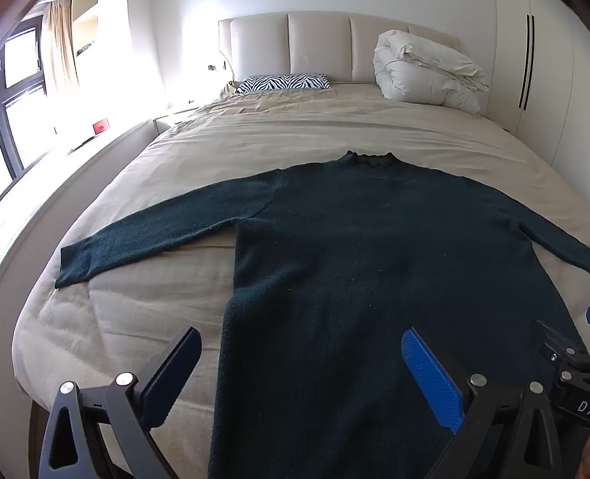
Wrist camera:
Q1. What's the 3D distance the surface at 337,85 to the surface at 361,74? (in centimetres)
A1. The direct distance between the surface at 337,85 and the surface at 361,74 works out to 27.2 centimetres.

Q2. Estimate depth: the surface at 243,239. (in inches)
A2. The surface at 243,239 sits 12.2 inches from the camera.

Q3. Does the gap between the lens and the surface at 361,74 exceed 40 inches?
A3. Yes.

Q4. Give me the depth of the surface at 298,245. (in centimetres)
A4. The distance between the lens and the surface at 298,245 is 30.5 centimetres.

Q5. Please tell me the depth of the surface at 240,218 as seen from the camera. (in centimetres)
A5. From the lens, the surface at 240,218 is about 34.2 centimetres away.

